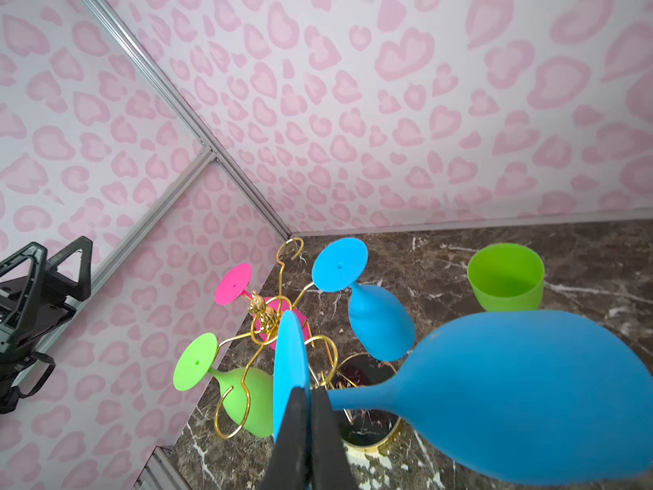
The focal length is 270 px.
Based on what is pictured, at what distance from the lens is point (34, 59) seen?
54.5 centimetres

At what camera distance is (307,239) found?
0.960 metres

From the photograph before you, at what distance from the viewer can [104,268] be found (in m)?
0.608

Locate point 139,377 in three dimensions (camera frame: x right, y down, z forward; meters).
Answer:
(-0.502, 0.334, 0.695)

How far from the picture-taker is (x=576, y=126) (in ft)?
1.535

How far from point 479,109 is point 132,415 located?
3.351 feet

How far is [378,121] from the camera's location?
1.952 ft

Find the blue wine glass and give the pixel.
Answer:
(531, 394)

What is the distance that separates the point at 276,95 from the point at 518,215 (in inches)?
23.58

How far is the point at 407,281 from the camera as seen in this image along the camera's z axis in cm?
64.7

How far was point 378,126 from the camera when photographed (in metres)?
0.602

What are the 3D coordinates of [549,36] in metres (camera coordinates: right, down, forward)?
(0.304, -0.268, 0.404)

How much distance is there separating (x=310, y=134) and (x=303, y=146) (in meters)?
0.046

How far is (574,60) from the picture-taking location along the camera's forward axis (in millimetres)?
412

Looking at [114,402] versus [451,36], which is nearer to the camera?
[451,36]

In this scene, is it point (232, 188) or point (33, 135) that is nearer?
point (33, 135)

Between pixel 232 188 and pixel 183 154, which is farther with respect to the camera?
pixel 232 188

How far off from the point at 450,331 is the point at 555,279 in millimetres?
481
